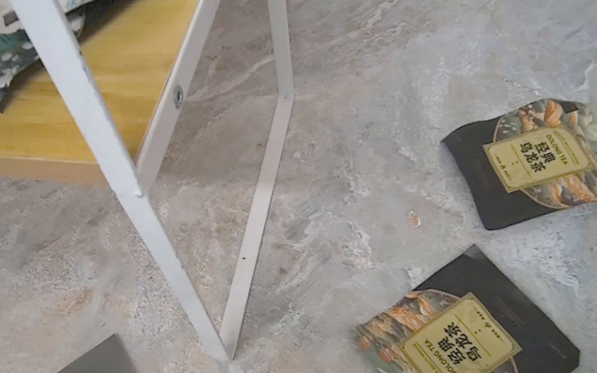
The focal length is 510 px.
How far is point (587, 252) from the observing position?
0.308m

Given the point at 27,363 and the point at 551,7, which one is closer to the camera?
the point at 27,363

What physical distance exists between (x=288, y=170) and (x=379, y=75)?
0.345 ft

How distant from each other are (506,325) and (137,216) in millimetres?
208

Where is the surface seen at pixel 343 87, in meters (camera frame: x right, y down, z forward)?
(0.031, -0.067, 0.409)

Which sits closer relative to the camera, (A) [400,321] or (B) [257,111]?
(A) [400,321]

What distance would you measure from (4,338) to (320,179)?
0.772ft

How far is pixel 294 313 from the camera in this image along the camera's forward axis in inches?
11.93

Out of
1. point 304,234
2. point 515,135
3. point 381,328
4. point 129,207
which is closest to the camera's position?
point 129,207

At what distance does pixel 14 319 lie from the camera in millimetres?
321

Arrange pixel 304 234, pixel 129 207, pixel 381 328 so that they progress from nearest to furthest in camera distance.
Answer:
pixel 129 207
pixel 381 328
pixel 304 234

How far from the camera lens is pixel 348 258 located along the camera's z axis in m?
0.321

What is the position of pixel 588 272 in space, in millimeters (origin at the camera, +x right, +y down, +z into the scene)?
(158, 47, 301)

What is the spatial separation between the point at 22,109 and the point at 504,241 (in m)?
0.267

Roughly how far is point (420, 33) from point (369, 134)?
10.5cm

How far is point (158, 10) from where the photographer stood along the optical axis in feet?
0.682

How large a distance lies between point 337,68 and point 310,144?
7.6 cm

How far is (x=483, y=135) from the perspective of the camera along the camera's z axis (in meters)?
0.360

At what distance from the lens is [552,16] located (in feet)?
1.396

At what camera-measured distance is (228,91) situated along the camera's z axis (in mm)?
424

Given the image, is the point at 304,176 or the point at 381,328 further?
the point at 304,176

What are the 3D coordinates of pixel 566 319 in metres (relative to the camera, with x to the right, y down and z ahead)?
(0.141, 0.068, 0.286)

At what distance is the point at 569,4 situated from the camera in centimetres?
43.1
